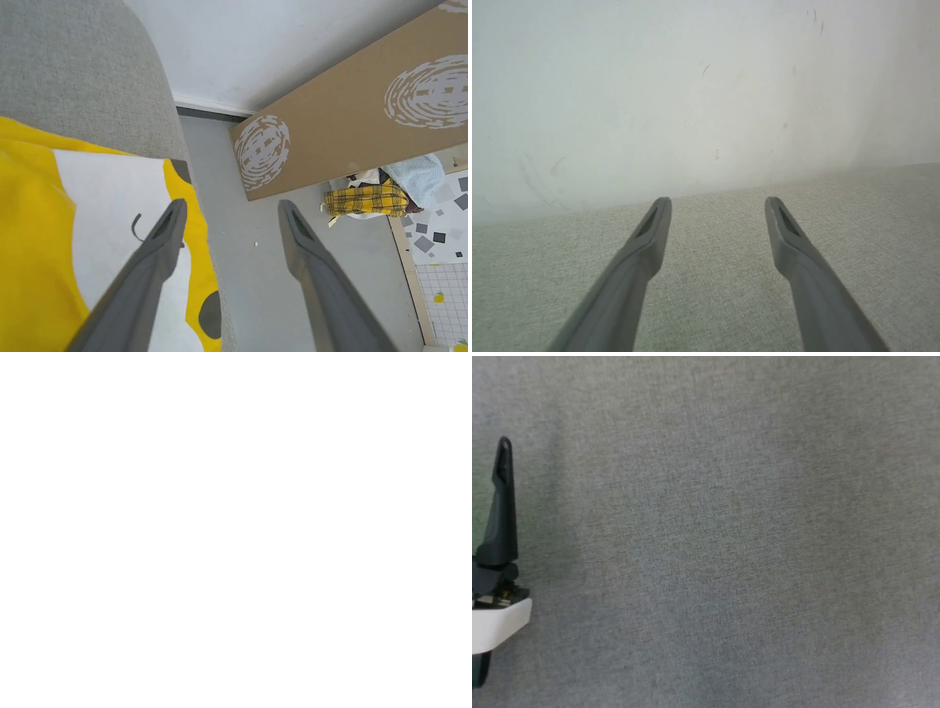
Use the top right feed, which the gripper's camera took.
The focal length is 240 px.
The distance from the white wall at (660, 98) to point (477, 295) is 0.261 m.
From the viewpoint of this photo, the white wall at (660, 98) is 0.327 m away.
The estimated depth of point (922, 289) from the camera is 0.161 m.
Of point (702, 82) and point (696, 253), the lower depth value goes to point (696, 253).
